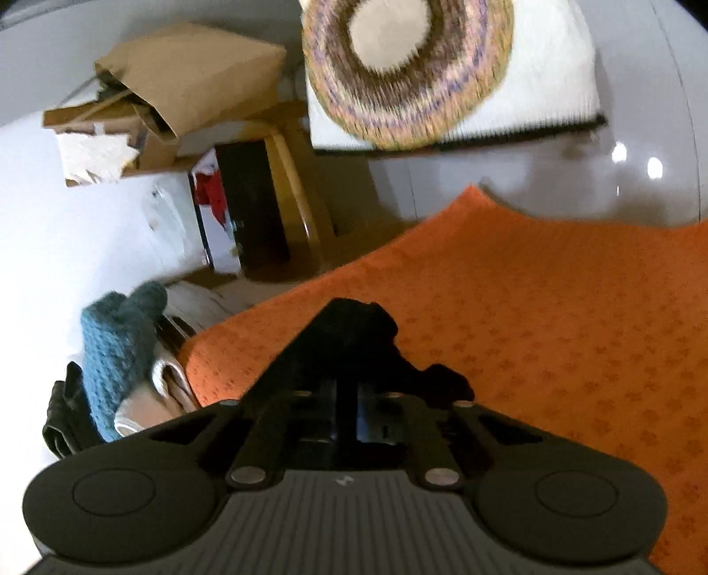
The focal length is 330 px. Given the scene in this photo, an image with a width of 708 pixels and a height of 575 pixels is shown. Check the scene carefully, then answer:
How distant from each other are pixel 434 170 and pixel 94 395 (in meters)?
0.901

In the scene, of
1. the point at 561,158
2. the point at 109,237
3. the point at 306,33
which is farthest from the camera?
the point at 109,237

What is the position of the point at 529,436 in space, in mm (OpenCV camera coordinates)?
(46, 33, 68)

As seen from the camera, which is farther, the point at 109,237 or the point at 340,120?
the point at 109,237

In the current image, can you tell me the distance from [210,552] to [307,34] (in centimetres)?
60.9

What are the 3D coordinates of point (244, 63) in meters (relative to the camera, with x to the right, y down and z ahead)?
(-0.164, -0.397, 0.423)

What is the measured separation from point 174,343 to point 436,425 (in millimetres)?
382

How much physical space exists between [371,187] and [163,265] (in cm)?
70.8

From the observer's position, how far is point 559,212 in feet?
2.016

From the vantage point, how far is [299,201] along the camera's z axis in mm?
654

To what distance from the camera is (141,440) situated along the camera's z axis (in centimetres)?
6.0

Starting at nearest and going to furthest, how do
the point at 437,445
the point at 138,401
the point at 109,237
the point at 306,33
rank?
the point at 437,445, the point at 138,401, the point at 306,33, the point at 109,237

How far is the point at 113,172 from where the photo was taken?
68.2cm

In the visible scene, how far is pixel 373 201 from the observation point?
103.1 centimetres

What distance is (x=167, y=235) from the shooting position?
89.1cm

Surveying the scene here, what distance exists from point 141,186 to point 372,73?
0.803 metres

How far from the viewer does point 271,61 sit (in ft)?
1.483

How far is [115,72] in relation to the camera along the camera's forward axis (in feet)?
1.242

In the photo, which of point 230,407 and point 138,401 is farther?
point 138,401

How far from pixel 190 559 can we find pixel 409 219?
1009 millimetres

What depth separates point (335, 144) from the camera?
0.486 metres

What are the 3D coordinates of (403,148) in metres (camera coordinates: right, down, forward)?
(0.080, -0.204, 0.398)
